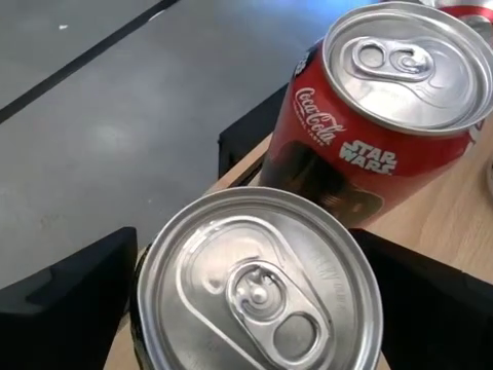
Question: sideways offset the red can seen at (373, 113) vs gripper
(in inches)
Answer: 1.6 in to the right

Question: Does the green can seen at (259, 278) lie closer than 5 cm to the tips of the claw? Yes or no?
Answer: yes

